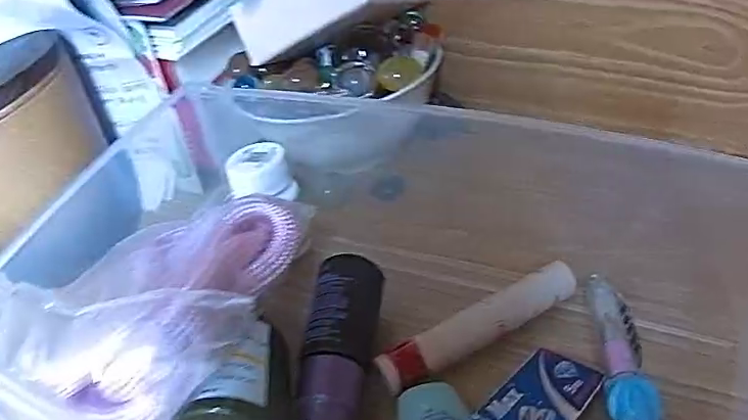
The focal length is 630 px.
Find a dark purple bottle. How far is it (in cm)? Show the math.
Position in the image: (340, 331)
Endpoints: (301, 354), (365, 367)
Size in pixels = sqrt((365 - 301)^2 + (367 - 354)^2) = 65 px
Physical size: about 2.2 cm
Depth = focal length * physical size / size in pixels = 630 * 2.2 / 65 = 21.3 cm
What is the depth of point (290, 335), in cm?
24.8
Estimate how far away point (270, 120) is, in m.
0.258
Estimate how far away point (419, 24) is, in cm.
30.8
